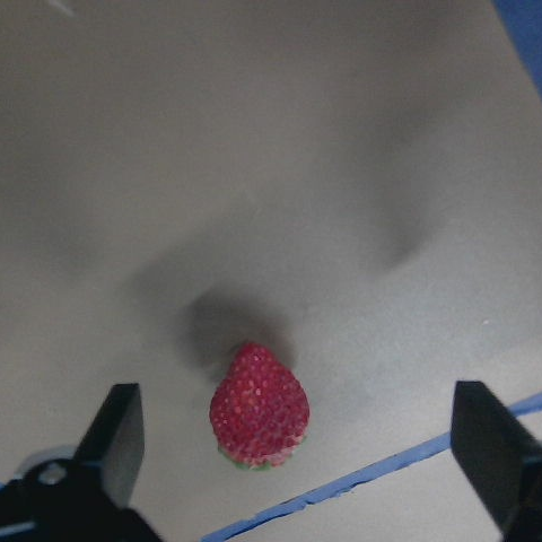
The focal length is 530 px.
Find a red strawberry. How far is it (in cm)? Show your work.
Location: (260, 403)
Opposite edges: (234, 459), (285, 368)
Span in the image = √((285 - 234)² + (459 - 368)²) = 104 px
Actual span ≈ 3.2 cm
Distance from the camera = focal length × actual span / span in the image = 530 × 3.2 / 104 = 16.3 cm
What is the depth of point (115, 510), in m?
0.082
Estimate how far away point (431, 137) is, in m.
0.126
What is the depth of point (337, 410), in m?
0.189
